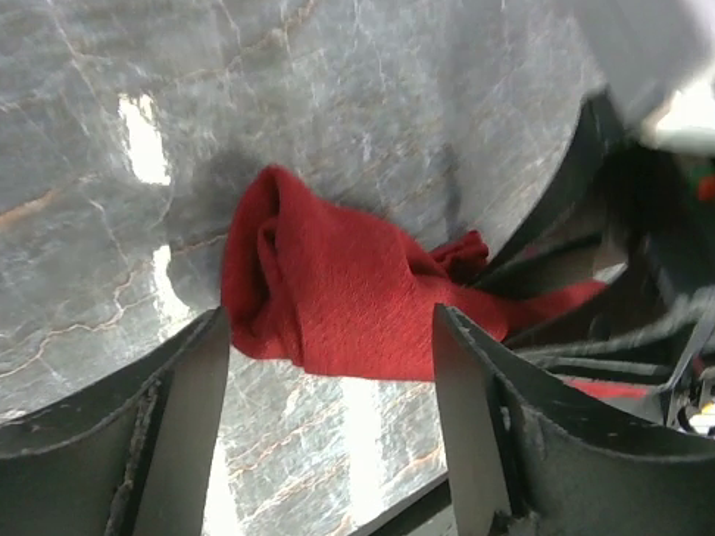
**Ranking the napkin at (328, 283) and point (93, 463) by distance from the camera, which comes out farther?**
The farther one is the napkin at (328, 283).

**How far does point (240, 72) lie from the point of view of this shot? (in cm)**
Approximately 17.8 cm.

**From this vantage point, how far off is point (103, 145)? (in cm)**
Point (103, 145) sits about 15.8 cm away.

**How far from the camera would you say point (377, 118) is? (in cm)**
It's about 21.6 cm away.

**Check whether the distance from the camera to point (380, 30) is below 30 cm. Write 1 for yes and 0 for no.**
1

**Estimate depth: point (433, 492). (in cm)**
30.9 cm.

